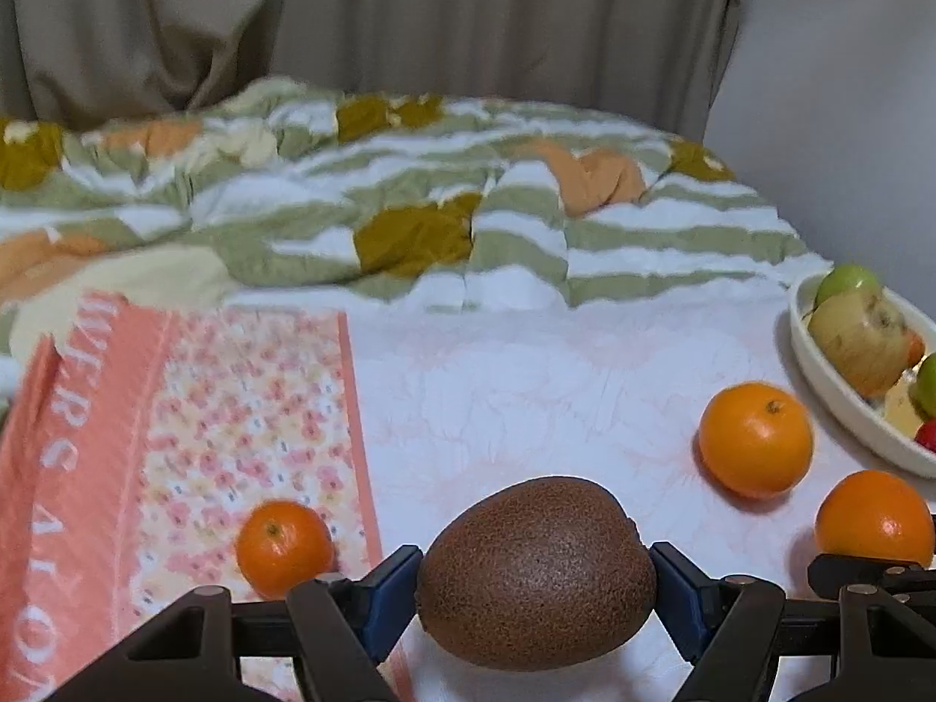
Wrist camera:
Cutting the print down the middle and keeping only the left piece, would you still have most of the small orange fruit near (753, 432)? no
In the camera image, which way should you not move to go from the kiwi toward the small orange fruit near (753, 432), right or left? left
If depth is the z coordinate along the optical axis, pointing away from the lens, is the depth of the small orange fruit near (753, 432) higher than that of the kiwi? yes
